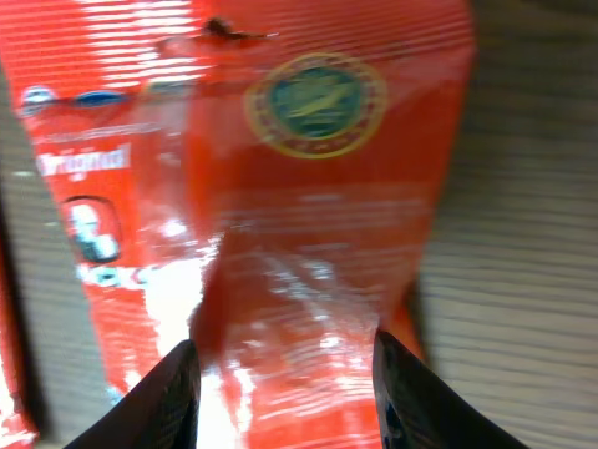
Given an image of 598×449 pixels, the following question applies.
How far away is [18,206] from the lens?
0.409ft

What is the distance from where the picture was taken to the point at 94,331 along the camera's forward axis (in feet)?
0.449

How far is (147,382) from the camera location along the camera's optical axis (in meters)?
0.070

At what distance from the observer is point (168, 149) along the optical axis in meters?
0.090

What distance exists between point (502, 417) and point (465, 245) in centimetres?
6.3

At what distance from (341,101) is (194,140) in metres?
0.034

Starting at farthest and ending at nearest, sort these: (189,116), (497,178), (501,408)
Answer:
(501,408)
(497,178)
(189,116)

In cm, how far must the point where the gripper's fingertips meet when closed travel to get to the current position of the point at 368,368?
2.6

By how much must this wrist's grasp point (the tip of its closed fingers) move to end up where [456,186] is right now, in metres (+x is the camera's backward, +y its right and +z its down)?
(-0.022, 0.050, -0.045)

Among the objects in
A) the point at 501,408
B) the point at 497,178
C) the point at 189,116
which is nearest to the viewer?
the point at 189,116

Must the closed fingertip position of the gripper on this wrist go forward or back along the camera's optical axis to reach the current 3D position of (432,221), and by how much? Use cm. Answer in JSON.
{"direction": "forward", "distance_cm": 2.5}

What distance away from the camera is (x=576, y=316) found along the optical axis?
0.411 ft

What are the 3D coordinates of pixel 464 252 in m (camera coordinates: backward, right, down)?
(-0.122, 0.048, 0.008)

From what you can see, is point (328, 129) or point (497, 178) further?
point (497, 178)

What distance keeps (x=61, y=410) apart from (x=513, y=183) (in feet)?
0.572

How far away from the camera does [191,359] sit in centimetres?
8.6

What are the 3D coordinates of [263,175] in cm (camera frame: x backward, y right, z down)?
(-9.1, -0.8, -1.1)

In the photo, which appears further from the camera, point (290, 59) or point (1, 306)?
point (1, 306)

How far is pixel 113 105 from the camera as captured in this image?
9.2 centimetres

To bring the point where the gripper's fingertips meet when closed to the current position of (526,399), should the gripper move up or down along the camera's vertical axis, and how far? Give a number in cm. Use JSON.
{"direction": "down", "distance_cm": 2.2}

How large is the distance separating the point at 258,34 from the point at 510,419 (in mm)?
142

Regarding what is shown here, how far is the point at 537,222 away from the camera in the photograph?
0.118 meters

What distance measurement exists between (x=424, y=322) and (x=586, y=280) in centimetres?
4.7

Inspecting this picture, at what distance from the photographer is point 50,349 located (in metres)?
0.140

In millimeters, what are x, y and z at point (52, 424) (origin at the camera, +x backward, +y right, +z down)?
(-151, -95, 78)

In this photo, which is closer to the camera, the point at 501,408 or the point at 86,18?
the point at 86,18

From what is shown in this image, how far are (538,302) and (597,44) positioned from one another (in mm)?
72
